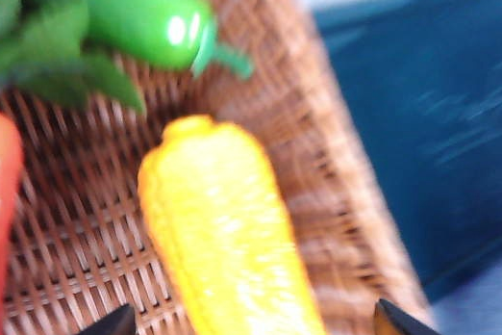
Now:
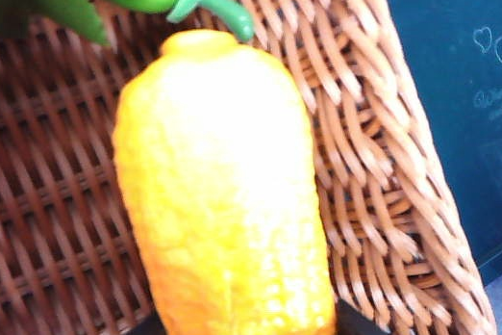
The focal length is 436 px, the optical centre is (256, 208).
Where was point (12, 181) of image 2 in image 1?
[71, 210]
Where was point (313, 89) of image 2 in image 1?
[286, 142]
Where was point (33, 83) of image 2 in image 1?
[89, 142]
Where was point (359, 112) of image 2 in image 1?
[317, 158]
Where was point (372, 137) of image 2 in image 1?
[327, 176]
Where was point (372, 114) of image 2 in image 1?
[326, 160]
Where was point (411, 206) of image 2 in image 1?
[355, 224]
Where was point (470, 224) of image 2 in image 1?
[423, 248]
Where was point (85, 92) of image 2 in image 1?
[123, 147]
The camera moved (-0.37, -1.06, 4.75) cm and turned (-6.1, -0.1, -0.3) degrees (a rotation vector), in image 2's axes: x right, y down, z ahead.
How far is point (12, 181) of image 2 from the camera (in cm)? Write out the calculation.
In image 1: (71, 210)
Lens distortion: small
With the camera's turn undone = (71, 210) rotated by (6.1, 0.1, 0.3) degrees = (71, 162)
Disparity in x = 71 - 12 = 59 px
Pixels from centre = 71 - 256 = -185 px
Depth = (focal length * move right - pixels from centre * move ahead) / disparity = (436 * (-0.37) - (-185) * 4.75) / 59 = (-161.32 - (-878.75)) / 59 = 717.43 / 59 = 12.2 cm
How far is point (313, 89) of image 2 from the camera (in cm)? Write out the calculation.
In image 1: (286, 142)
Lens distortion: small
With the camera's turn undone = (286, 142) rotated by (6.1, 0.1, 0.3) degrees = (288, 94)
Disparity in x = 288 - 313 = -25 px
Pixels from centre = 288 - 256 = 32 px
Depth = (focal length * move right - pixels from centre * move ahead) / disparity = (436 * (-0.37) - 32 * 4.75) / (-25) = (-161.32 - 152) / (-25) = -313.32 / (-25) = 12.5 cm
